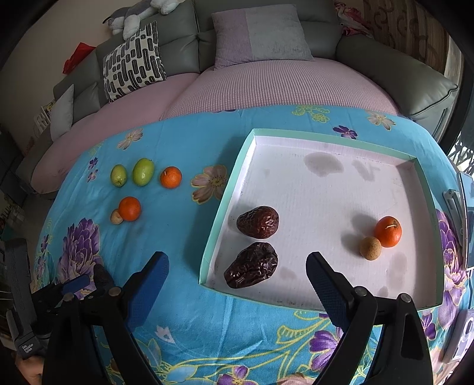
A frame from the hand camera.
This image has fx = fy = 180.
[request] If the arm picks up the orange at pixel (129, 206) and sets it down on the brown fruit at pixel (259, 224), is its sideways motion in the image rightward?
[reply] Yes
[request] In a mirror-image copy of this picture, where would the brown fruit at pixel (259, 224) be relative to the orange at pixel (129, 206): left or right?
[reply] Left
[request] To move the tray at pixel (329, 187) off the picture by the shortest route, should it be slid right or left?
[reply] Right
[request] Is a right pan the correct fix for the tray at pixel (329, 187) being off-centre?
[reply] Yes
